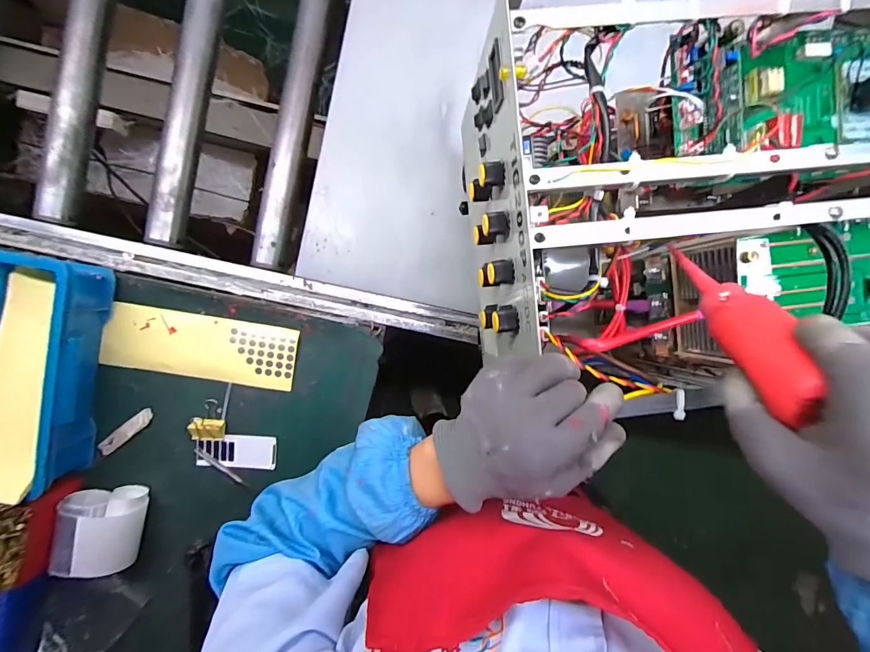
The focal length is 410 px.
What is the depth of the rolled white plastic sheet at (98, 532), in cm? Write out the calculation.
Opposite edges: (54, 530), (143, 530)
Physical size ≈ 11.4 cm
Size in pixels = 143 − 54 = 89 px
Distance from the camera = focal length × physical size ÷ size in pixels = 410 × 11.4 ÷ 89 = 52.5 cm
